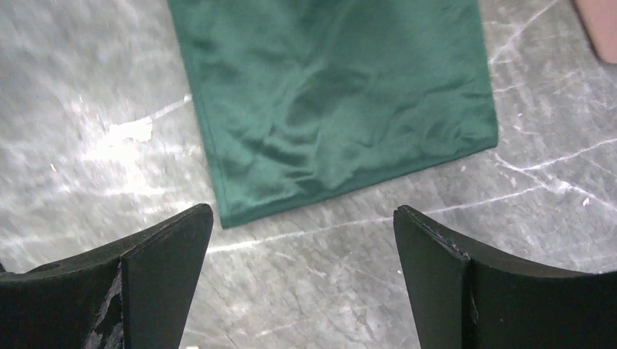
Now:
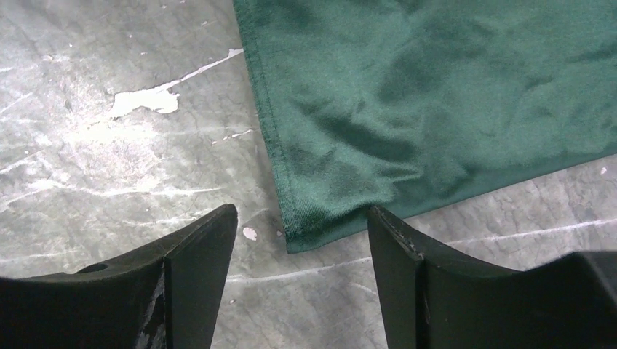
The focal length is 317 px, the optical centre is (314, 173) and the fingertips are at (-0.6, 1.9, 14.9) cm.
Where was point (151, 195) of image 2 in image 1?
[135, 194]
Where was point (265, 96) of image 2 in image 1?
[207, 126]
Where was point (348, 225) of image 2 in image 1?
[264, 210]
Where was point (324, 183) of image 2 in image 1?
[247, 182]
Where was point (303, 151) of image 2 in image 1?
[233, 162]
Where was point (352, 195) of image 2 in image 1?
[266, 190]
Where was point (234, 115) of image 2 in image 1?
[189, 140]
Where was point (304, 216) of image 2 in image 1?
[233, 204]
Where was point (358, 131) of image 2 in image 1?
[270, 148]
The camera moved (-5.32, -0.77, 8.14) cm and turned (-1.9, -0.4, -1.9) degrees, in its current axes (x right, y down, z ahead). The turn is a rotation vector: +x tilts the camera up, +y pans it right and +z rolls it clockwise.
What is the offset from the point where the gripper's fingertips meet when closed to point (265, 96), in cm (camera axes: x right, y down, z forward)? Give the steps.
Match in image 1: (207, 126)
Lens distortion: small
With the camera's turn undone = (207, 126) rotated by (1.9, 0.4, 1.9) degrees = (211, 112)
Parallax in x = 211 - 265 = -54 px
Pixels from centre = 211 - 314 = -103 px
Depth = (focal length * move right - pixels from centre * move ahead) / parallax = (317 * (-5.32) - (-103) * 8.14) / (-54) = (-1686.44 - (-838.42)) / (-54) = -848.02 / (-54) = 15.7 cm
Right of the camera = (x - centre x) * depth / focal length = (265 - 314) * 15.7 / 317 = -2.4 cm
Down from the camera = (y - centre y) * depth / focal length = (96 - 173) * 15.7 / 317 = -3.8 cm
Offset = (right, down, depth) - fingertips = (-2.4, -3.8, 15.7) - (-0.6, 1.9, 14.9) = (-1.8, -5.7, 0.8) cm
Between the fingers? no
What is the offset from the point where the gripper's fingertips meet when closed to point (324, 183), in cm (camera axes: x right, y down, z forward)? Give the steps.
Match in image 1: (247, 182)
Lens distortion: small
With the camera's turn undone = (247, 182) rotated by (1.9, 0.4, 1.9) degrees = (249, 169)
Parallax in x = 249 - 324 = -75 px
Pixels from centre = 249 - 314 = -65 px
Depth = (focal length * move right - pixels from centre * move ahead) / parallax = (317 * (-5.32) - (-65) * 8.14) / (-75) = (-1686.44 - (-529.1)) / (-75) = -1157.34 / (-75) = 15.4 cm
Right of the camera = (x - centre x) * depth / focal length = (324 - 314) * 15.4 / 317 = 0.5 cm
Down from the camera = (y - centre y) * depth / focal length = (183 - 173) * 15.4 / 317 = 0.5 cm
Offset = (right, down, depth) - fingertips = (0.5, 0.5, 15.4) - (-0.6, 1.9, 14.9) = (1.1, -1.4, 0.5) cm
Between the fingers? maybe
